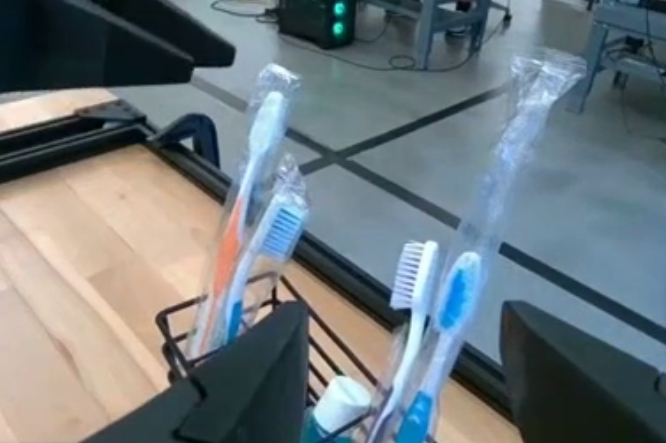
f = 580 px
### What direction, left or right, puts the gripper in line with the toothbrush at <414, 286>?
Right.

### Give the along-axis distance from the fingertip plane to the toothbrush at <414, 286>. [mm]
About 124 mm.

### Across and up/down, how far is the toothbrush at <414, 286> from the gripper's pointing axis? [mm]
13 mm right and 54 mm down.

